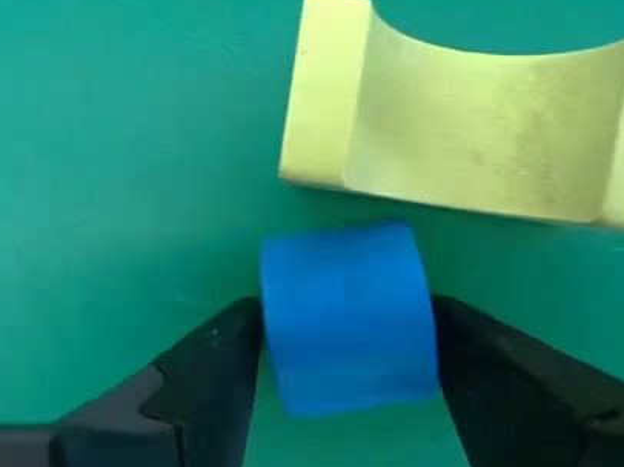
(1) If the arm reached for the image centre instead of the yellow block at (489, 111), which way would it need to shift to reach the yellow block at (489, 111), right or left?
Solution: right
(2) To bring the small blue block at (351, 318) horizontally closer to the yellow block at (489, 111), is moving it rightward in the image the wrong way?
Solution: no
